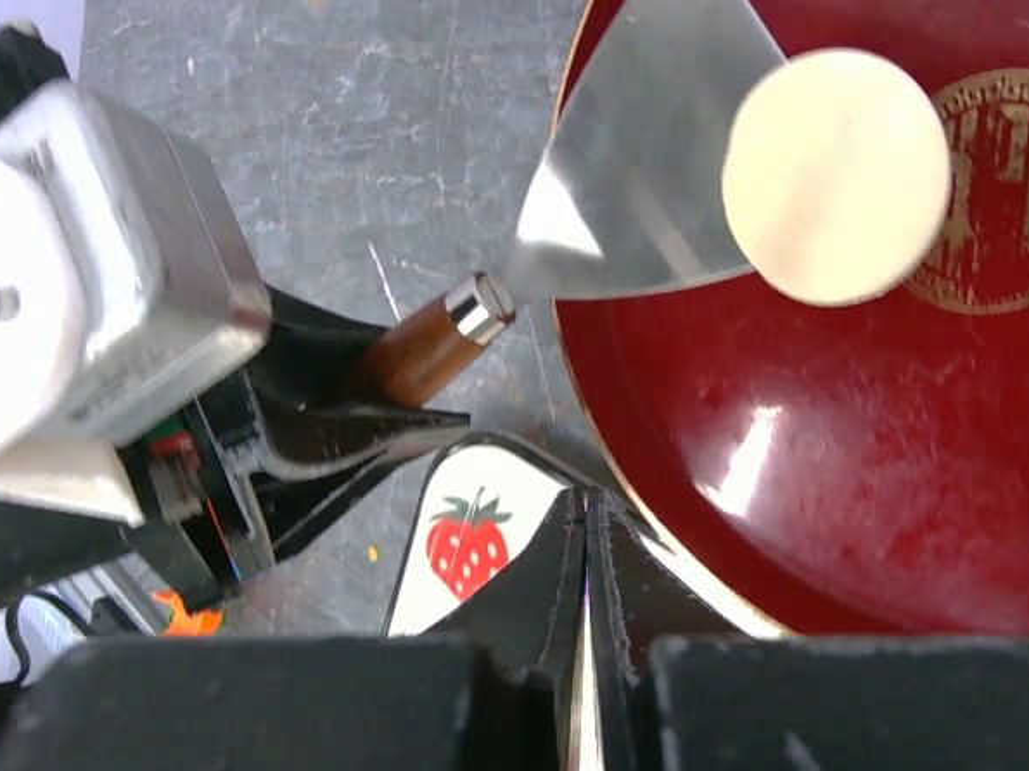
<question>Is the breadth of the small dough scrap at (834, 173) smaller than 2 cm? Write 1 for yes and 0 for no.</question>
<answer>0</answer>
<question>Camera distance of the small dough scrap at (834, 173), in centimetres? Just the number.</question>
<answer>16.7</answer>
